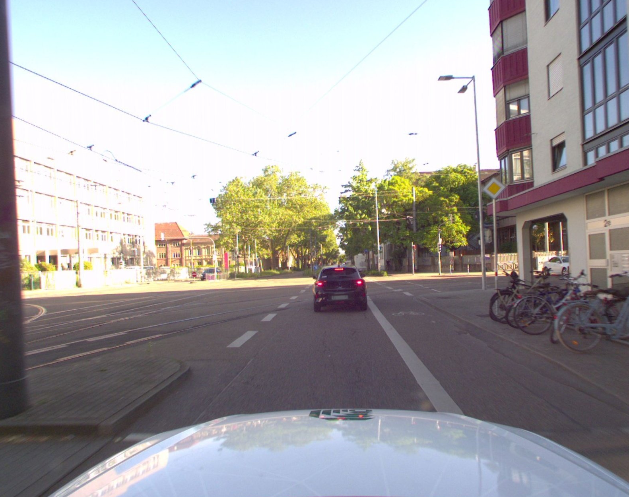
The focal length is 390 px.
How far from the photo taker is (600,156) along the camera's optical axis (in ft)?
38.1

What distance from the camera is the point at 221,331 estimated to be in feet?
30.0

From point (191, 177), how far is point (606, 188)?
14.9 meters

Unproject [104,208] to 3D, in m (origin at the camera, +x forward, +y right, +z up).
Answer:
(80.50, -41.93, 7.72)

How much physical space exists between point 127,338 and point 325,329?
4499 millimetres

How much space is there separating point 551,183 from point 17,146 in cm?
1364

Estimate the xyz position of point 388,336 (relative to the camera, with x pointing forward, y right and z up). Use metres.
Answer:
(7.76, 1.54, -1.79)

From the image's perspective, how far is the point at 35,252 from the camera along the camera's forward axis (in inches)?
2452

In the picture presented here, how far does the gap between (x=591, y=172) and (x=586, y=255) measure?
10.4 feet

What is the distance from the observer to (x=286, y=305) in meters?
14.5

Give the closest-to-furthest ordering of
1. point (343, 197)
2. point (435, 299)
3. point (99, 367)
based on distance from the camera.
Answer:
point (99, 367), point (435, 299), point (343, 197)

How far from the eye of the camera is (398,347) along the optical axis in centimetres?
672

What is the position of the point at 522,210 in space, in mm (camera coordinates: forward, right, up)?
(16308, 9081, 1617)

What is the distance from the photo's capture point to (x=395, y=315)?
10643mm

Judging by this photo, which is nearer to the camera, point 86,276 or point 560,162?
point 560,162

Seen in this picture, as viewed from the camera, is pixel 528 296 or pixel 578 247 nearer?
pixel 528 296

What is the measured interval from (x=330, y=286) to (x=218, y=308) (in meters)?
5.40

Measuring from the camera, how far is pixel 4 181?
13.1ft

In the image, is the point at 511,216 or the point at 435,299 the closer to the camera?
the point at 435,299

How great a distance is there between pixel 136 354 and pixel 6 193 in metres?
3.93

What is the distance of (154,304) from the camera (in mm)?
18335

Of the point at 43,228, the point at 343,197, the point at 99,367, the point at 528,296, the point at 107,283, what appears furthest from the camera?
the point at 43,228

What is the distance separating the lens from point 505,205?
15809mm
